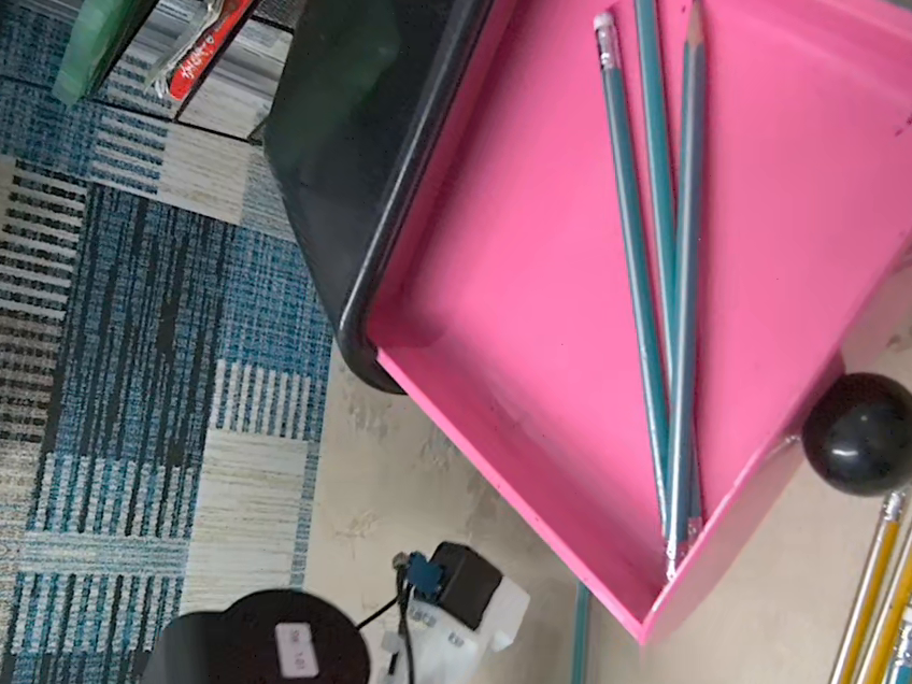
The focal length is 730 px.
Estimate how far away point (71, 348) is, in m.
0.711
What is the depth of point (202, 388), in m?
0.777
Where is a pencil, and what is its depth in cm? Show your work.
Location: (601, 26)
Endpoints: (604, 12), (672, 516)
Apparent size = √((672 − 604)² + (516 − 12)²) = 509 px
Actual size ≈ 16.6 cm
Distance = focal length × actual size / apparent size = 730 × 16.6 / 509 = 23.8 cm
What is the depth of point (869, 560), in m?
0.288
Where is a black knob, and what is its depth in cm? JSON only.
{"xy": [867, 425], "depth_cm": 18.6}
